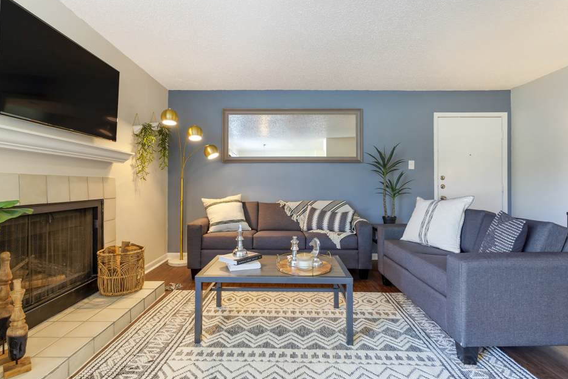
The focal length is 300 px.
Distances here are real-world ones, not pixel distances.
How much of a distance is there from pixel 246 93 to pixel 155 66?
120 cm

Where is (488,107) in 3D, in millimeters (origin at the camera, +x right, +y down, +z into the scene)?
(2787, -1122, 4061)

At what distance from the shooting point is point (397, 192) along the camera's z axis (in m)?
3.97

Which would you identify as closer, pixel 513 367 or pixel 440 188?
pixel 513 367

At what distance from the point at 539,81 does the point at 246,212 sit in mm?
3940

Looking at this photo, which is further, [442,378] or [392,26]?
[392,26]

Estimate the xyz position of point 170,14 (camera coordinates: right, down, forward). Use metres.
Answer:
(-0.87, -1.33, 2.25)

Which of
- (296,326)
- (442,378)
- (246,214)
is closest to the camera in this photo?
(442,378)

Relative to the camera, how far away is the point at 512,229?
1923 mm

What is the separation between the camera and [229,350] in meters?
1.80

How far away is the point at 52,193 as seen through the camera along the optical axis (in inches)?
80.2

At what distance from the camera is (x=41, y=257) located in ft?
6.69

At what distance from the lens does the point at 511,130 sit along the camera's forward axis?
160 inches

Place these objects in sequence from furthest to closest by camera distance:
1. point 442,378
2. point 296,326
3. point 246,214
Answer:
1. point 246,214
2. point 296,326
3. point 442,378

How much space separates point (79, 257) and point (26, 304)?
0.54m

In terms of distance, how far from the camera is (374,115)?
4062 mm

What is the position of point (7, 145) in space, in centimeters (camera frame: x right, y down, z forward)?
(-152, -24, 163)

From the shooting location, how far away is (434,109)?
4063 millimetres

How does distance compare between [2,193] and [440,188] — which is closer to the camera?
[2,193]

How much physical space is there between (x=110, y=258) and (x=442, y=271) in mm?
2405

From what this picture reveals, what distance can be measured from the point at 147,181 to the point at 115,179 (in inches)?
25.6

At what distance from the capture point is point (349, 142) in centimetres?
406

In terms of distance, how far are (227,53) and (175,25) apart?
60 cm
